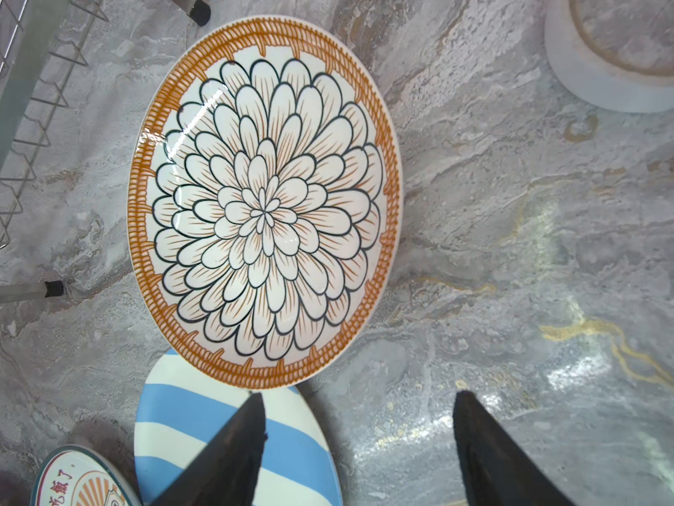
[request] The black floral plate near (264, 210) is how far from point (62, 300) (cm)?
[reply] 28.7
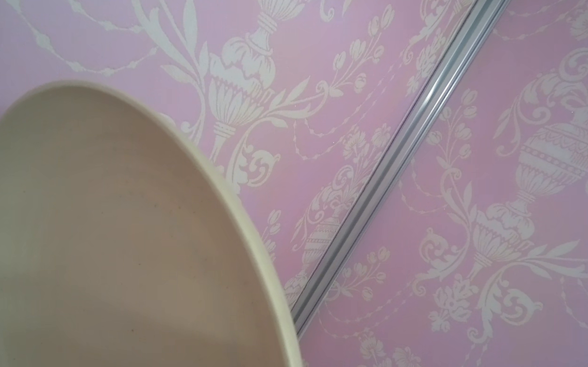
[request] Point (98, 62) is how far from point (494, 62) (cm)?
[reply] 52.8
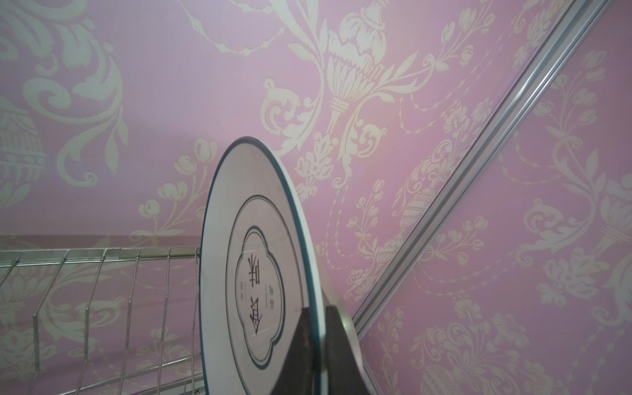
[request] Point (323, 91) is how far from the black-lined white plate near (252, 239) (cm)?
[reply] 17.3
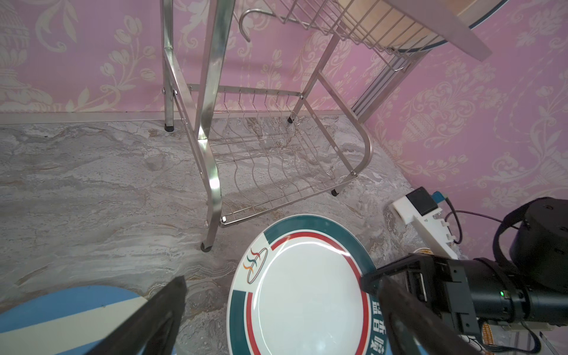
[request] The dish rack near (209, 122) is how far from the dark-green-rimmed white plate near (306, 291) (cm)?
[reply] 22.3
